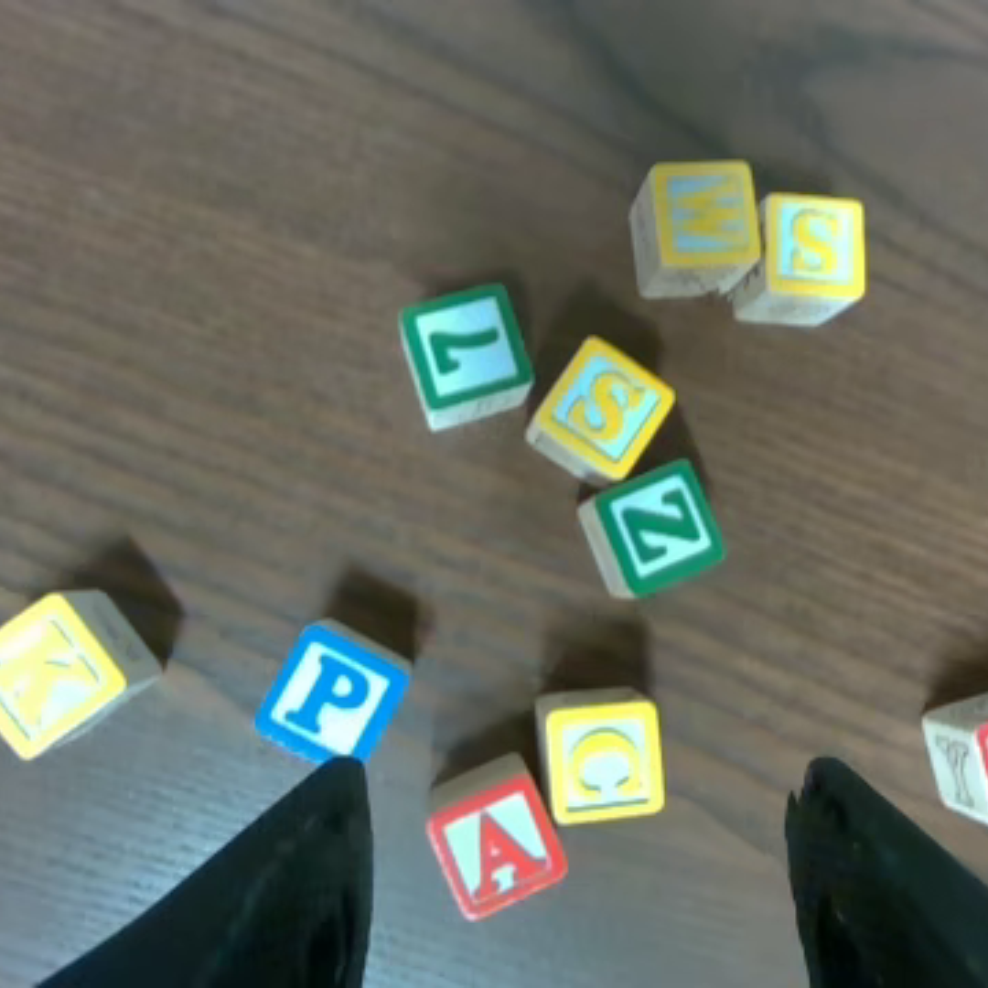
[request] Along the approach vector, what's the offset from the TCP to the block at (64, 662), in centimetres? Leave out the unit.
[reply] 10.7
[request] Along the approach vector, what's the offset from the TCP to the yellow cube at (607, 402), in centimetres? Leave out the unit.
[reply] 16.1
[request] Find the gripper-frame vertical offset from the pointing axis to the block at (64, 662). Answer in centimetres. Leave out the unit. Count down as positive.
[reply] 6.1
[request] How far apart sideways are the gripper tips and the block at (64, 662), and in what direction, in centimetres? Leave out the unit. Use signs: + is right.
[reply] -12.5
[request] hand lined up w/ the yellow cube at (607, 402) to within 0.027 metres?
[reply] yes
